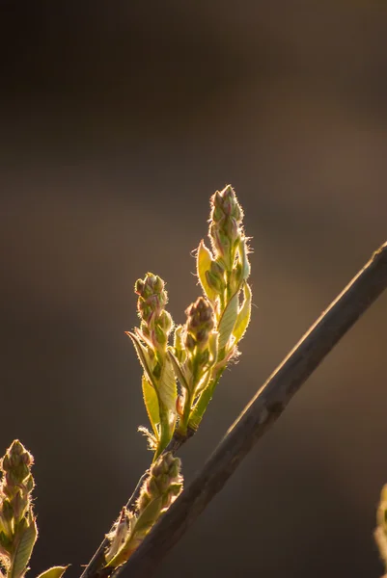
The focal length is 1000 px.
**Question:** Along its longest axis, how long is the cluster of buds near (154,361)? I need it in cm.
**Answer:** about 3.5 cm

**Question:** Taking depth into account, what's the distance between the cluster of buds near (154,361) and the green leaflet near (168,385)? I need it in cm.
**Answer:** about 0.5 cm

